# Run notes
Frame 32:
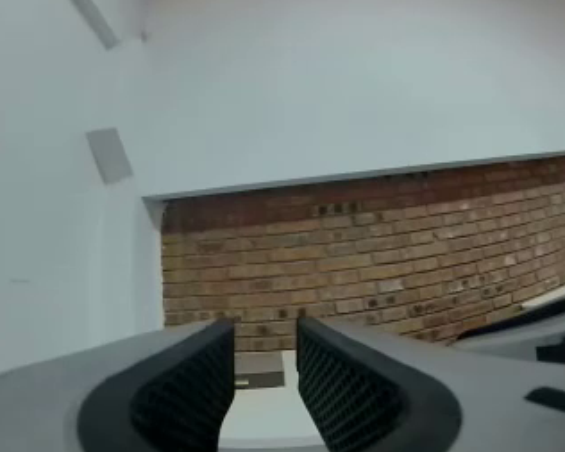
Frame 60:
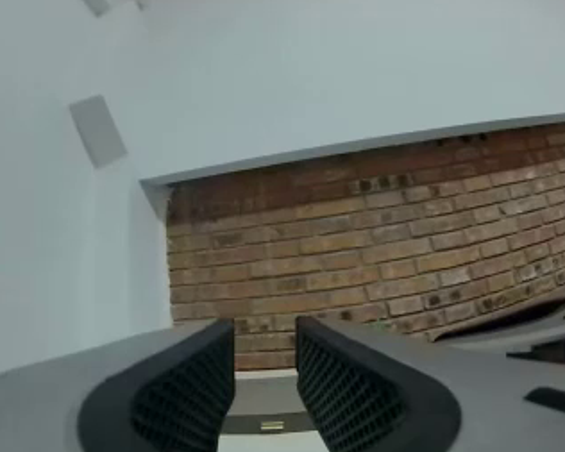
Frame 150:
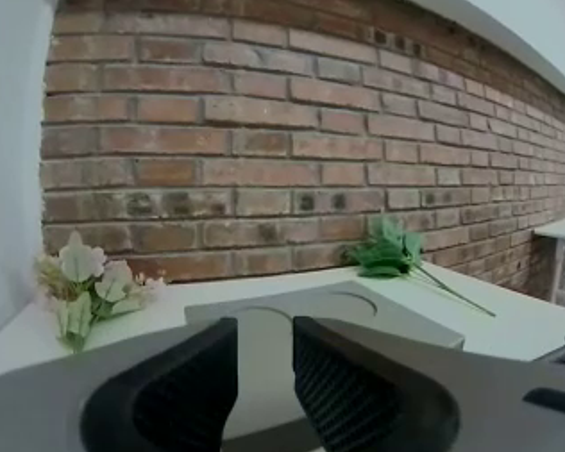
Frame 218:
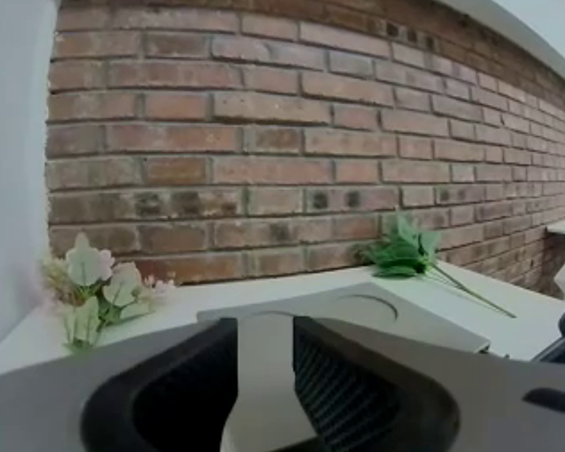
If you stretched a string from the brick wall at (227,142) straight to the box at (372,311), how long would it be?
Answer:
About 35.5 cm, straight-line.
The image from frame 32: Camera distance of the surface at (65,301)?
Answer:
I'd estimate 71.8 cm.
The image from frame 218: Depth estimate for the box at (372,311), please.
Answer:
It's 29.5 cm away.
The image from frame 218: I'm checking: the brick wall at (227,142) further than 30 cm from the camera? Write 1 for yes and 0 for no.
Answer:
1
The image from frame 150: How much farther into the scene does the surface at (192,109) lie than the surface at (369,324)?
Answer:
I'd say 16.8 cm.
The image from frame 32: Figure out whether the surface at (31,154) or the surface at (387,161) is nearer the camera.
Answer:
I'd say the surface at (31,154).
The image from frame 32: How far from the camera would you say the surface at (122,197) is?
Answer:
Depth: 98.1 cm.
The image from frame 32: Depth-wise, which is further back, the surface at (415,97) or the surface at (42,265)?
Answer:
That's the surface at (415,97).
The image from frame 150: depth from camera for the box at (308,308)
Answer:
Depth: 31.4 cm.
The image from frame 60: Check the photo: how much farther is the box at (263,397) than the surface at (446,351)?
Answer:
46.6 cm more distance.
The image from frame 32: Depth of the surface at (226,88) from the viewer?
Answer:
110.2 cm from the camera.
